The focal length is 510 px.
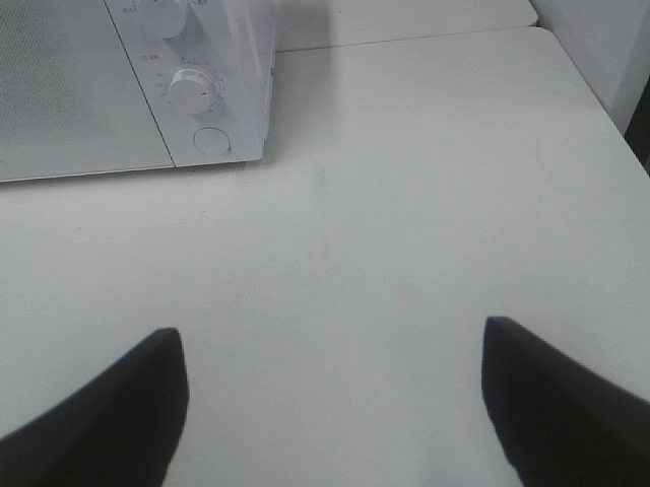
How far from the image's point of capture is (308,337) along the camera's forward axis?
389 millimetres

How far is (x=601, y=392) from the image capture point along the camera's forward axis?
0.085 metres

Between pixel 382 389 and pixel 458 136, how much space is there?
0.286 m

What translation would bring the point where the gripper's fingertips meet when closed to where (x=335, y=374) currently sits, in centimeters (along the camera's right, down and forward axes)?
(0.7, 7.7, 24.7)

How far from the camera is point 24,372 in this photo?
0.386 m

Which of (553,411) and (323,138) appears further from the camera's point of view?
(323,138)

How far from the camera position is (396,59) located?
628 millimetres

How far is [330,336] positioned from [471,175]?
216 mm

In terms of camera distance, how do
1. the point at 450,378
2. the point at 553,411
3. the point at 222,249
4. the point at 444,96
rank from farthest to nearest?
the point at 444,96 → the point at 222,249 → the point at 450,378 → the point at 553,411

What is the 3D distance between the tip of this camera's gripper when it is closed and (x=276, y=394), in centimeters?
25.8

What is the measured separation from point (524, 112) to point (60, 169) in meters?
0.485

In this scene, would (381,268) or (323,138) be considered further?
(323,138)

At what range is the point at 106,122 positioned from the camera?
0.477m

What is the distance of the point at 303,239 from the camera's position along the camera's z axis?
0.453 m

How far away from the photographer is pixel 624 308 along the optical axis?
0.386 metres

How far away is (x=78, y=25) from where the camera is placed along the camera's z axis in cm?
40.8

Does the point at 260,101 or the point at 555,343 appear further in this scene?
the point at 260,101

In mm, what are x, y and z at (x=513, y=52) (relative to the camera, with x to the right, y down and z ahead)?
(228, -211, 624)

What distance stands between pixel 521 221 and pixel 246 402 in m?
0.276

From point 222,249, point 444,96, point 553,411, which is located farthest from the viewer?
point 444,96

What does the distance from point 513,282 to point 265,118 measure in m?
0.291

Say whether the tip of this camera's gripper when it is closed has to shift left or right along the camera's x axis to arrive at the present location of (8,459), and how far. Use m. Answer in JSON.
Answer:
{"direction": "left", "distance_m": 0.042}

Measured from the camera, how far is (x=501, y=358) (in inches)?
4.29

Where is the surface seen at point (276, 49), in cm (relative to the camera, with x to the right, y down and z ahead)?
(-6.4, -23.1, 66.6)

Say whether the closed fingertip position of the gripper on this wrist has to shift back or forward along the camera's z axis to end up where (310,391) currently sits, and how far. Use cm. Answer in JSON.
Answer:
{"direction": "forward", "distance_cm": 24.0}

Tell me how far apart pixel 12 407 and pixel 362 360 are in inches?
9.99

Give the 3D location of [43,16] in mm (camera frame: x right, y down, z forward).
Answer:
(-221, -163, 401)
